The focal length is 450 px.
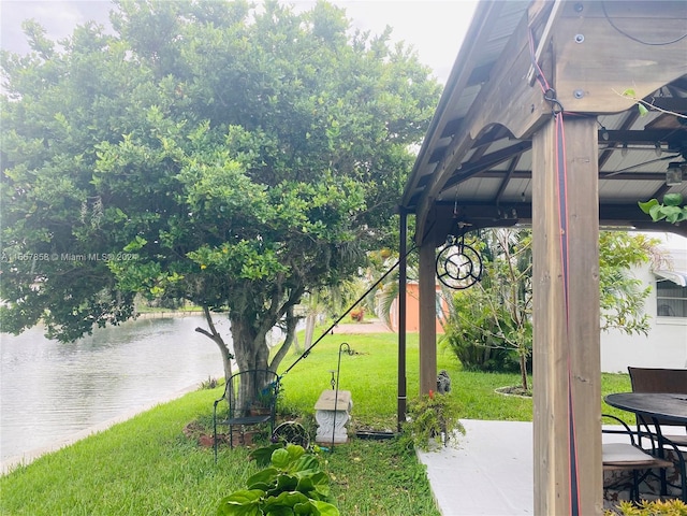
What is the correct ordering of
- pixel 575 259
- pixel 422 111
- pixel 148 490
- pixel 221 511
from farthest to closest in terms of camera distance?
pixel 422 111
pixel 148 490
pixel 221 511
pixel 575 259

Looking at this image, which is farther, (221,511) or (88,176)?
(88,176)

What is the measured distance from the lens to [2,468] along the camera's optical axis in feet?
15.1

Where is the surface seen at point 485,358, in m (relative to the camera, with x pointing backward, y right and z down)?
(-9.68, 3.09, 2.18)

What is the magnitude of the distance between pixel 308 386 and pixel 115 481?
4577mm

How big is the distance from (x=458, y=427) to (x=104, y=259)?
145 inches

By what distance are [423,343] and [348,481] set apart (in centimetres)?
151

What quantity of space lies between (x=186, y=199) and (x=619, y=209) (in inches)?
171

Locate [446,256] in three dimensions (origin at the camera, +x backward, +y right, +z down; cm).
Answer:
(-594, 137, -2)

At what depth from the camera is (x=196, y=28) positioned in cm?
439

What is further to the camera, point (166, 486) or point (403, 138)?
point (403, 138)

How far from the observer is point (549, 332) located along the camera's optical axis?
1.59 meters

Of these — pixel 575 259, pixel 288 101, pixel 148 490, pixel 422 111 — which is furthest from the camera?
pixel 422 111

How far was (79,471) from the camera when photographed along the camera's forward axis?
4.17m

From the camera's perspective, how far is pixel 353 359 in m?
12.4

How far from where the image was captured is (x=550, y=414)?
1.57 m

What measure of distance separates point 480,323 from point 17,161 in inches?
308

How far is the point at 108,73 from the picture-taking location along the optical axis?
3.95 m

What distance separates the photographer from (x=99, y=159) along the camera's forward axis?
3811mm

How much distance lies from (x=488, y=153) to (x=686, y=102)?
1.65 metres

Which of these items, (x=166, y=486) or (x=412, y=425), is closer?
(x=166, y=486)

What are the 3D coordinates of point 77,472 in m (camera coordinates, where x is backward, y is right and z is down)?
(-4.14, -2.47, 1.99)

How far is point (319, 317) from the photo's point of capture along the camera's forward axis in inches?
679
